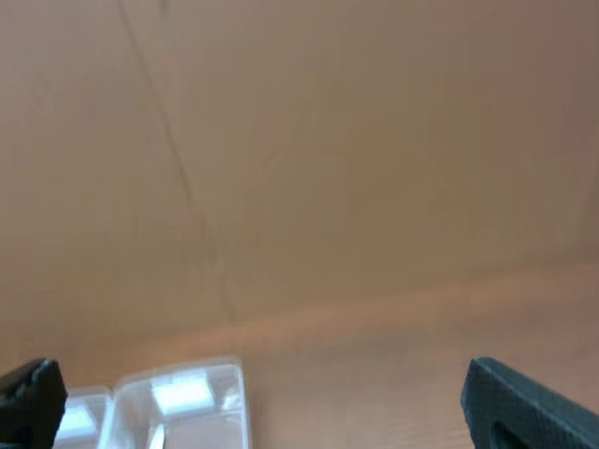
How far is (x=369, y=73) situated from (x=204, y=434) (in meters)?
0.56

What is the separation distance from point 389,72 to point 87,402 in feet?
2.03

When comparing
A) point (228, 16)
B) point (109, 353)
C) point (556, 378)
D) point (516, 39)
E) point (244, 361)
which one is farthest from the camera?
point (109, 353)

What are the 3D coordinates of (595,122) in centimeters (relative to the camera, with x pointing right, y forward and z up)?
(41.7, 63.4, 14.5)

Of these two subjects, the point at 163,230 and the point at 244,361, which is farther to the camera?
the point at 244,361

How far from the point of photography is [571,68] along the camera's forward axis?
58.2cm

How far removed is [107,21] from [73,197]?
264mm

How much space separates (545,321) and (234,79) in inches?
23.14

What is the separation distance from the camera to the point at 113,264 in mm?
686

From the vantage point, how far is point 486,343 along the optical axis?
0.67m

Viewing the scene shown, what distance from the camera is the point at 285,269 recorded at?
2.407 ft

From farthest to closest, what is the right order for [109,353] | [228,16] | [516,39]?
1. [109,353]
2. [516,39]
3. [228,16]

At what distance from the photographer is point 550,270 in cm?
76.5

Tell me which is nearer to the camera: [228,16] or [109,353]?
[228,16]

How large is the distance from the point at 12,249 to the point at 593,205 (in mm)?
947

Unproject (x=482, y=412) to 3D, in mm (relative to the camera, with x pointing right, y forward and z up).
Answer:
(38, 92, -39)

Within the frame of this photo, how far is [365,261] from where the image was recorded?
74.3cm

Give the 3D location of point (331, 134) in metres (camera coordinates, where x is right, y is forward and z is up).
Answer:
(0.044, 0.596, 0.126)

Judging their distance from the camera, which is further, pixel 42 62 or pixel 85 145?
pixel 85 145

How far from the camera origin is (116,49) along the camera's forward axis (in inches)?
19.57

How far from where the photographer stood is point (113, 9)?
1.547ft

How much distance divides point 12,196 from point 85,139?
0.16m

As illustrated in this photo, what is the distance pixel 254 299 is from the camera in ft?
2.51
